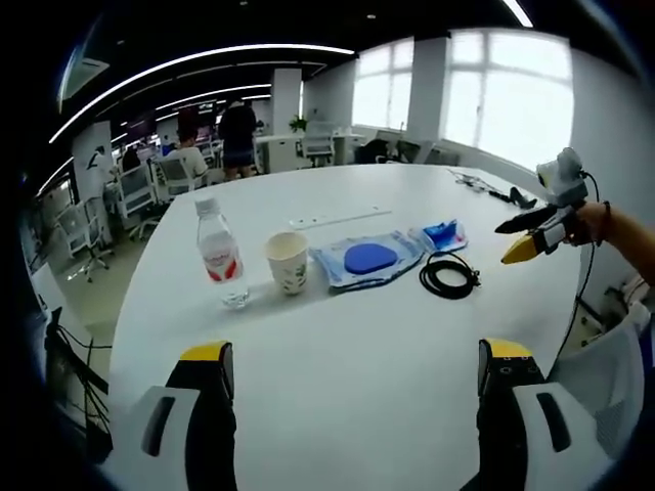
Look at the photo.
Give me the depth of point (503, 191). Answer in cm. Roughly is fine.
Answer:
107 centimetres
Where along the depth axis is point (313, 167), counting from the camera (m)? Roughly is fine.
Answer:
3.17 metres
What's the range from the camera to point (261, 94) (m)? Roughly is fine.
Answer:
4.54 metres
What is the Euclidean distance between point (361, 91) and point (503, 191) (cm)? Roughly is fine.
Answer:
387 centimetres
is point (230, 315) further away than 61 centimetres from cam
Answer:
no
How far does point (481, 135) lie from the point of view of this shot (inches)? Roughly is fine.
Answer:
78 inches
